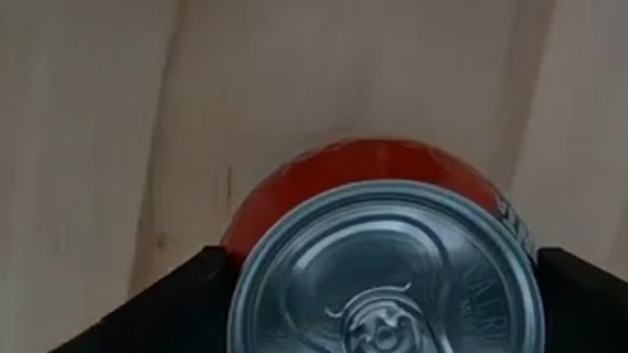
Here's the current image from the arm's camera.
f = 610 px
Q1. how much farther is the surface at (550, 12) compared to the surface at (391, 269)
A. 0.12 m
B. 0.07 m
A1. A. 0.12 m

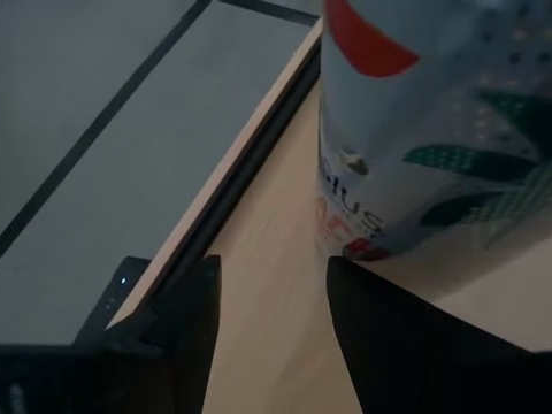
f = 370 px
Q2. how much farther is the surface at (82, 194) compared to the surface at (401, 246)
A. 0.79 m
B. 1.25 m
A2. B. 1.25 m

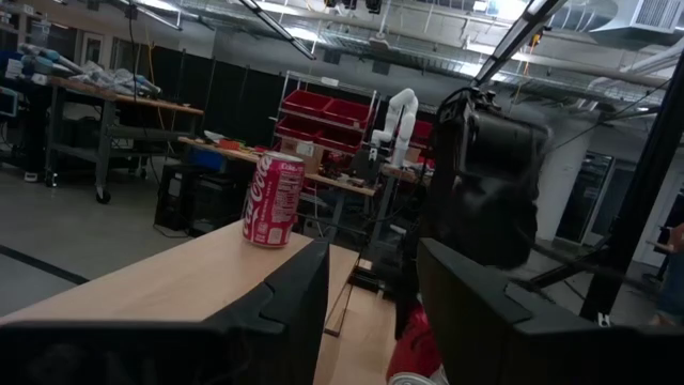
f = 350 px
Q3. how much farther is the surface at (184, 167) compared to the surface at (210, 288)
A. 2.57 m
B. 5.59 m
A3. A. 2.57 m

